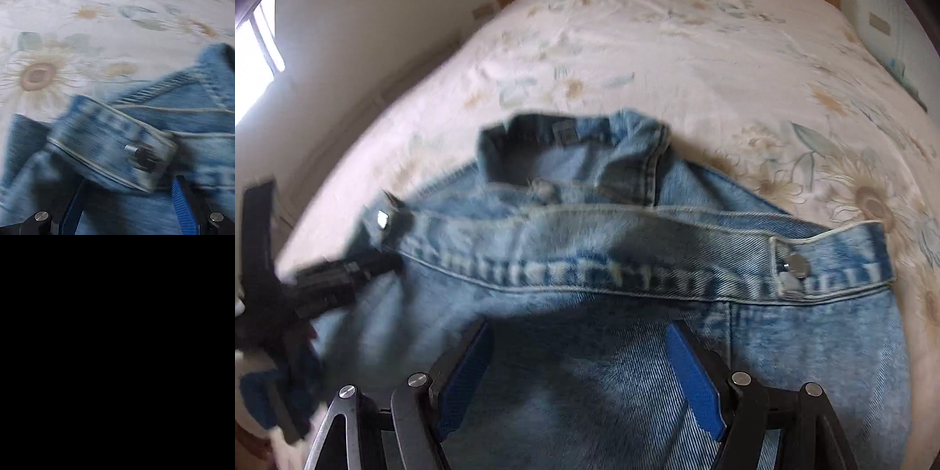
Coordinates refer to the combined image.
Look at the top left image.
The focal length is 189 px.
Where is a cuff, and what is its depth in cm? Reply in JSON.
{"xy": [114, 150], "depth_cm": 10.5}
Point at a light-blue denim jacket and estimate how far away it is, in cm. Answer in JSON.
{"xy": [234, 138], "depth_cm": 12.9}
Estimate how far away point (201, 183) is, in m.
0.113
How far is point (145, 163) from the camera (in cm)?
10.4
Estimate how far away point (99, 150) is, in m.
0.105
